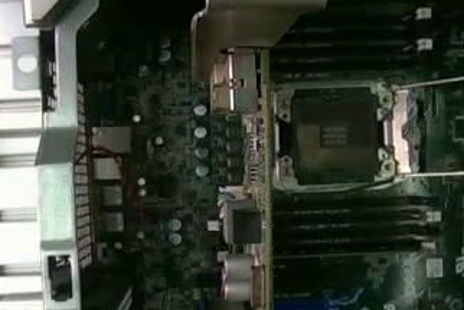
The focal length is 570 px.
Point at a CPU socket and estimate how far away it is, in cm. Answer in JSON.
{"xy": [335, 140], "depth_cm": 39.5}
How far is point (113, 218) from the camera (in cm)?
38.2
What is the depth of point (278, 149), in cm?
39.2
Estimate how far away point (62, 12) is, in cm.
25.8
